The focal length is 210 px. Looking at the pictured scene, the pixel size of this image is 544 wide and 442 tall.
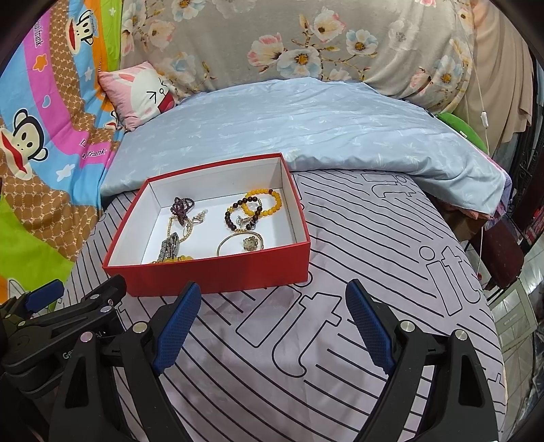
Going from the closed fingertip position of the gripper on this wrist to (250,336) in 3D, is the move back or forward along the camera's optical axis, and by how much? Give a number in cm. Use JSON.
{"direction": "forward", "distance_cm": 6.0}

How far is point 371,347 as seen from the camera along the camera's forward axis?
7.2 centimetres

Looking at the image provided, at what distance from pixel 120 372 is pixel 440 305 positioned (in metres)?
0.379

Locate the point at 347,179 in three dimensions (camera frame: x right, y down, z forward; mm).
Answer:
(134, -88, 355)

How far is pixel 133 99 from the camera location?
625 millimetres

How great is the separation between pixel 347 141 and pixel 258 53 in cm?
79.4

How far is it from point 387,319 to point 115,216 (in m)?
0.465

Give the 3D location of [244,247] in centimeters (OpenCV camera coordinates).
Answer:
(-3.6, 2.3, 26.2)

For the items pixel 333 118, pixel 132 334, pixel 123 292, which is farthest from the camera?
pixel 333 118

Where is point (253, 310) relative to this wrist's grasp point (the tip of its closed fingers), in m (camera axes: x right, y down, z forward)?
(-0.021, 0.048, 0.079)

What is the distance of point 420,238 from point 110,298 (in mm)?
351

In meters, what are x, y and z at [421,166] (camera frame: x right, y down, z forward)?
(0.319, -0.134, 0.356)

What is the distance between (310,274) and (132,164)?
0.485 metres

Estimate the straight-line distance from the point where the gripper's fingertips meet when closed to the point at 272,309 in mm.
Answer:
91

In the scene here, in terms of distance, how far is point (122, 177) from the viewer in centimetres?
38.1

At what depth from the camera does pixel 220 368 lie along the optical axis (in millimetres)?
167

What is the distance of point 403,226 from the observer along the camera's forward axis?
0.265 metres

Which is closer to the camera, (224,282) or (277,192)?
(224,282)

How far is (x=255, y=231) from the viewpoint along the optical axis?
287 mm

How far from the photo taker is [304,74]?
2.840ft

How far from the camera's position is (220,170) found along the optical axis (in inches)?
12.40

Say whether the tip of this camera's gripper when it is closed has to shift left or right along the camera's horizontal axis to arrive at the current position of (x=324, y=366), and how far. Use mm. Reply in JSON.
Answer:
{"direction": "right", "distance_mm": 47}

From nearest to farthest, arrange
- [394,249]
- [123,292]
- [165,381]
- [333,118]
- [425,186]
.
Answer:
[123,292]
[165,381]
[394,249]
[425,186]
[333,118]

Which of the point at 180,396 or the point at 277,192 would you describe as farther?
the point at 277,192

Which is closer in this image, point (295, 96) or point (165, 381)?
point (165, 381)

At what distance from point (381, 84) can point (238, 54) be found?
2.453 feet

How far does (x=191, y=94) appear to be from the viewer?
907 mm
